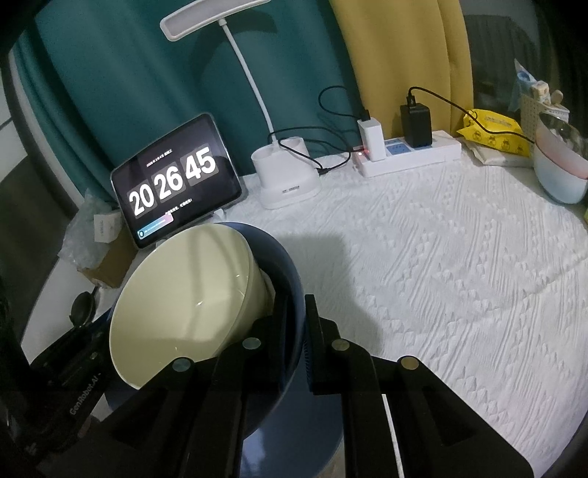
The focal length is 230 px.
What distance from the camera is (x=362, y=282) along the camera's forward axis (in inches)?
8.56

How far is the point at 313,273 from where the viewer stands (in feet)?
0.81

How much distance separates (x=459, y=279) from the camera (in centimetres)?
17.4

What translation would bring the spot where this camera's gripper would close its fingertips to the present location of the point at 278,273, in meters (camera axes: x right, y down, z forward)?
(-0.008, -0.017, 0.002)

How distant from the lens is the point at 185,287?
172mm

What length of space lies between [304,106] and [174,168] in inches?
10.11

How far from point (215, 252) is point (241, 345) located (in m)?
0.10

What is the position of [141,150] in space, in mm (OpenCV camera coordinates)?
(-290, -172, 345)

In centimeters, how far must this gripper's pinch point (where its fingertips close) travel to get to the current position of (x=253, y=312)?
3.1

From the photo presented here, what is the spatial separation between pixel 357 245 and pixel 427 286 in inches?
3.69

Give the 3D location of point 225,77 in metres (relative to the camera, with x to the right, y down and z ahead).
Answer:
(-0.108, -0.266, 0.291)

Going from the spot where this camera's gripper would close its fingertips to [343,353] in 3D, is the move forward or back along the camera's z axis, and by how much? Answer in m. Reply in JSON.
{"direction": "back", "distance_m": 0.056}

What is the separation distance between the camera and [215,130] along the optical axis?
1.161ft

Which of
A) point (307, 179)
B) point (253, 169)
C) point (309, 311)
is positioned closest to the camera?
point (309, 311)

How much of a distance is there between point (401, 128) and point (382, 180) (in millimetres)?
127

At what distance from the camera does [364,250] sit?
0.796 ft

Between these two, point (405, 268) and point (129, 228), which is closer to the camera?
point (405, 268)

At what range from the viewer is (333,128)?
378mm

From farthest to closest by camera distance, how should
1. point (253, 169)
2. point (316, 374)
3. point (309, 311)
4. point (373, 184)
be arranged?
point (253, 169) → point (373, 184) → point (309, 311) → point (316, 374)

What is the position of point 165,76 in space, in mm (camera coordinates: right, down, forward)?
(-241, -315, 301)

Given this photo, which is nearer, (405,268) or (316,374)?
(316,374)

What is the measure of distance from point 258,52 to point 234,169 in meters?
0.21

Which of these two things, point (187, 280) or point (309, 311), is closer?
point (309, 311)

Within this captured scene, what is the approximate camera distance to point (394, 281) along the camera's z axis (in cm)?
20.3

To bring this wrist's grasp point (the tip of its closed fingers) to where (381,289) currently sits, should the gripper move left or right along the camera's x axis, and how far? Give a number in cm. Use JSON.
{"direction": "right", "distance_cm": 8.6}

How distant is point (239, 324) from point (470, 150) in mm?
442

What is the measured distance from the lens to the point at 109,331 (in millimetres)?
117
